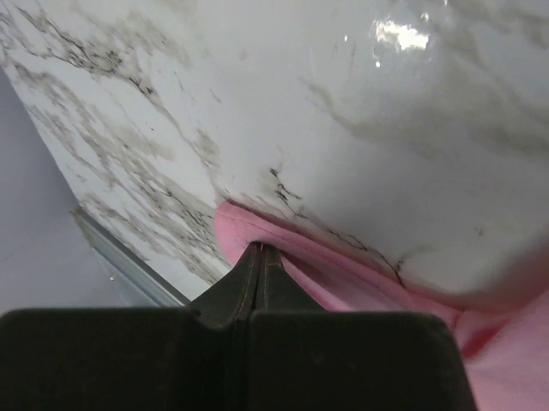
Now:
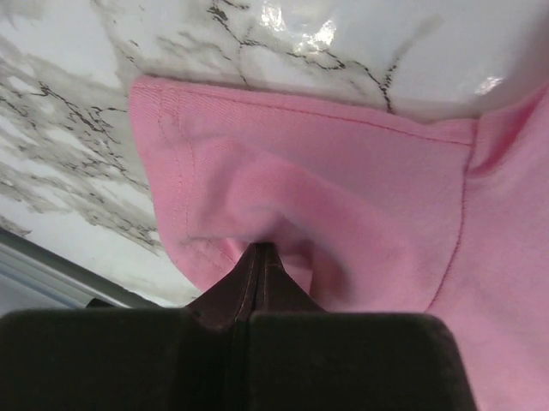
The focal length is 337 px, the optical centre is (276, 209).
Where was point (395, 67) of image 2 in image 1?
[402, 261]
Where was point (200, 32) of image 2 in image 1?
[269, 200]
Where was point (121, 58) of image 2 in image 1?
[218, 195]
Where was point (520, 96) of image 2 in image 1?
[498, 310]
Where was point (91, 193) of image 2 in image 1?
[191, 255]
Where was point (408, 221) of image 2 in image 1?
hidden
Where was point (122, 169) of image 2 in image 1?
[213, 250]
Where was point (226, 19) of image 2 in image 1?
[286, 199]
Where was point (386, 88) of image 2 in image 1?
[397, 271]
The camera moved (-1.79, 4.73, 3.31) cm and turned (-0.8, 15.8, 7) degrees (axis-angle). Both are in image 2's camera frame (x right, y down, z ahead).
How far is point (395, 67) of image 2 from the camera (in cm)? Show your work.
In image 1: (402, 261)
Lens distortion: small
Corrected for the turn = (402, 261) rotated by (0.8, -15.8, -7) degrees = (308, 244)
Shift in y = 244 - 67 = 177 px
Pixels from centre = 244 - 209 = 35 px
Depth = (focal length * move down - pixels from centre * move ahead) / shift = (337 * 4.73 - 35 * 3.31) / 177 = (1594.01 - 115.85) / 177 = 1478.16 / 177 = 8.4 cm
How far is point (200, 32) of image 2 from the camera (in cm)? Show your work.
In image 1: (269, 200)
Lens distortion: small
Corrected for the turn = (269, 200) rotated by (0.8, -15.8, -7) degrees = (172, 202)
Shift in y = 202 - 32 = 170 px
Pixels from centre = 202 - 209 = -7 px
Depth = (focal length * move down - pixels from centre * move ahead) / shift = (337 * 4.73 - (-7) * 3.31) / 170 = (1594.01 - (-23.17)) / 170 = 1617.18 / 170 = 9.5 cm
